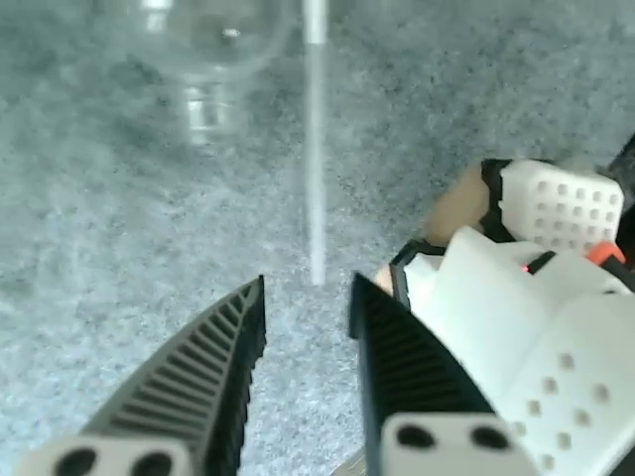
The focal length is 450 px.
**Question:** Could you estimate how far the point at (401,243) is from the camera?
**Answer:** 0.187m

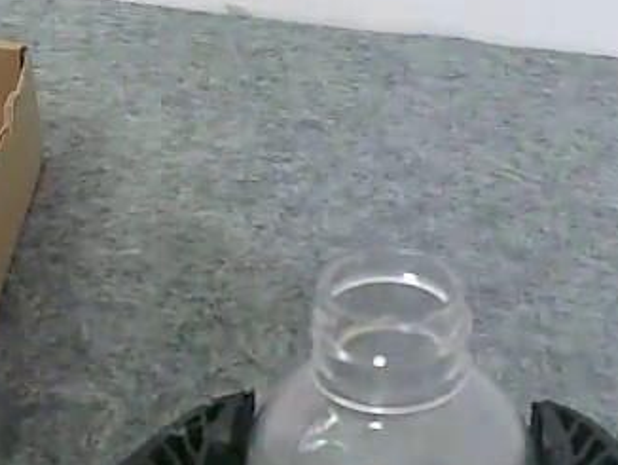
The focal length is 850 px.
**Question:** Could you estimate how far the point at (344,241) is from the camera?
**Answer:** 0.358m

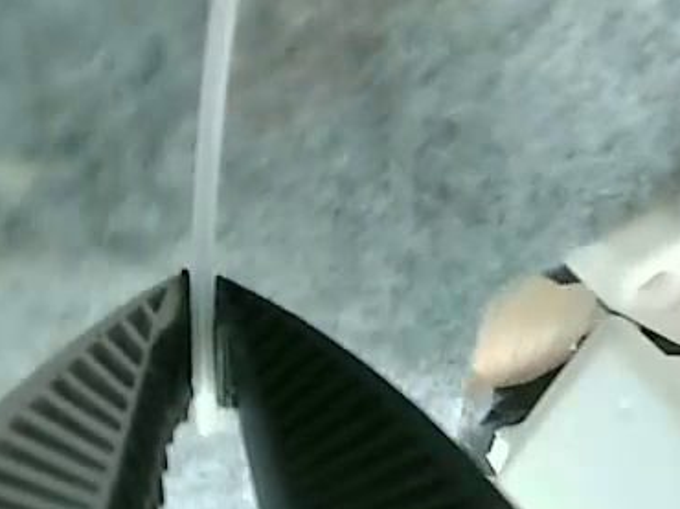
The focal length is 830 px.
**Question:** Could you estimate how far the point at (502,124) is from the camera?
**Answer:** 0.143m

